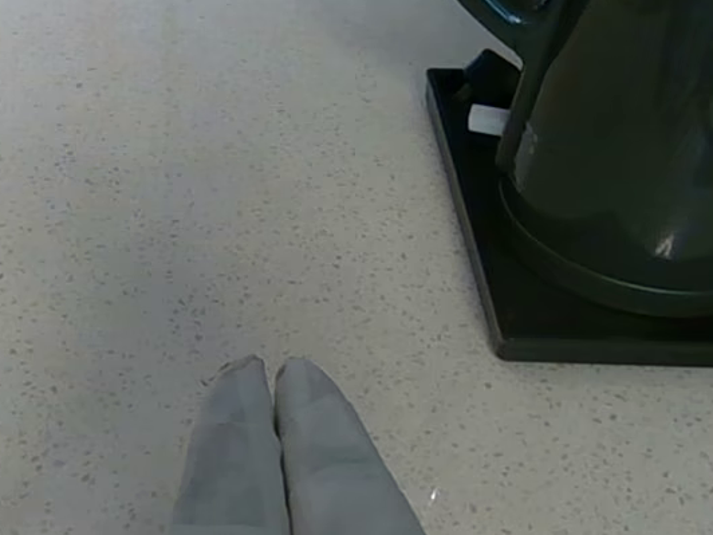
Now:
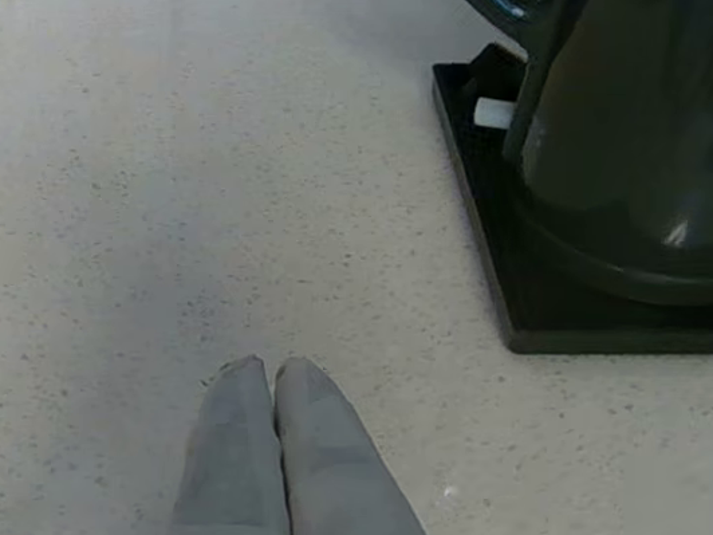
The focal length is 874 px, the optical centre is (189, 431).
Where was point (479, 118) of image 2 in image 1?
[472, 124]
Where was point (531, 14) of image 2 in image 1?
[527, 21]
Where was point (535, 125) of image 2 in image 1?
[528, 132]
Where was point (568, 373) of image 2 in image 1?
[556, 381]
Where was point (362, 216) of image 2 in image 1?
[354, 219]
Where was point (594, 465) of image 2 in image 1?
[579, 474]
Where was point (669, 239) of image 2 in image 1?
[658, 250]
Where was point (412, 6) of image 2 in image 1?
[407, 10]
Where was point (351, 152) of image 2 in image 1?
[344, 154]
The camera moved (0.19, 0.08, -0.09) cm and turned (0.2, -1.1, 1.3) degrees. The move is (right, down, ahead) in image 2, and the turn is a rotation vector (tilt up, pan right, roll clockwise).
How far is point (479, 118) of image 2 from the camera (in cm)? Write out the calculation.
In image 1: (472, 124)
Lens distortion: small
Without the rotation = (472, 124) rotated by (-0.2, 1.1, -1.3) degrees = (483, 119)
Parallax in x = 483 - 479 = 4 px, too small to triangulate
Depth ~ 46.6 cm
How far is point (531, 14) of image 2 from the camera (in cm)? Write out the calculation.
In image 1: (527, 21)
Lens distortion: small
Without the rotation = (527, 21) rotated by (-0.2, 1.1, -1.3) degrees = (536, 14)
Parallax in x = 536 - 531 = 5 px, too small to triangulate
Depth ~ 37.7 cm
